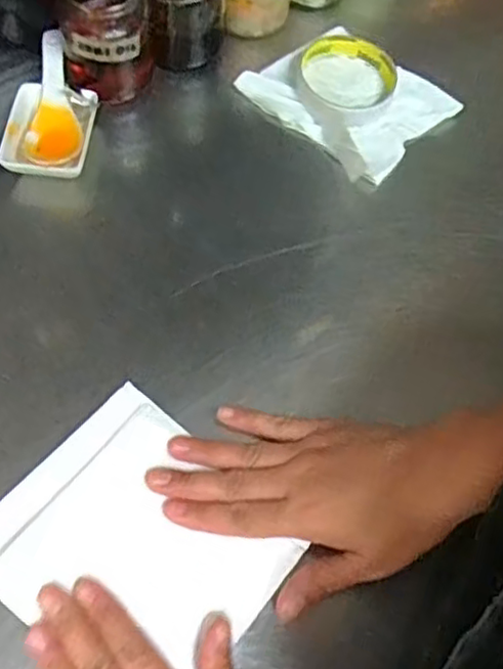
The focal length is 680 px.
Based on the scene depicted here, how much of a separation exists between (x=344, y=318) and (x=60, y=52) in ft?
0.974

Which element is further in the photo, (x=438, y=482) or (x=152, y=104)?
(x=152, y=104)

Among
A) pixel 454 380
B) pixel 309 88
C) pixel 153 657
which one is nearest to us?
pixel 153 657

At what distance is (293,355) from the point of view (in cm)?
45.8

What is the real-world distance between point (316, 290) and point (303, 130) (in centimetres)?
14.6

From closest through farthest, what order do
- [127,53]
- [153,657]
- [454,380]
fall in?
[153,657] → [454,380] → [127,53]

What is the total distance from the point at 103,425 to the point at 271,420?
104 millimetres

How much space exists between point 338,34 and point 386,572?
17.75 inches

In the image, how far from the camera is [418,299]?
18.95 inches

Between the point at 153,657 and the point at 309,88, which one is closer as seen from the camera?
the point at 153,657

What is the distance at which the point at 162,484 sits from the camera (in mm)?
398

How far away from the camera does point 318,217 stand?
0.518m

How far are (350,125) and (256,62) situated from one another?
121mm

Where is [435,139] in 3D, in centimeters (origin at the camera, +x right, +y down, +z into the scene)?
(14.9, -15.8, 55.3)

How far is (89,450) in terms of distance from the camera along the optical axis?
0.413 metres

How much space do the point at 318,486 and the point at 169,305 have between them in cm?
17.4

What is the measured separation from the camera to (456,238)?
51.3 centimetres

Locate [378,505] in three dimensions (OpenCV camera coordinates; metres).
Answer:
(0.069, 0.093, 0.366)

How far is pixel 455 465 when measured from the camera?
0.357 metres

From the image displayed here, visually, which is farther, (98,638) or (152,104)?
(152,104)

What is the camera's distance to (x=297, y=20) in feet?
2.035

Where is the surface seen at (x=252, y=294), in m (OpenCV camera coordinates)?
(0.001, -0.029, 0.484)

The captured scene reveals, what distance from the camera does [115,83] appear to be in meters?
0.544
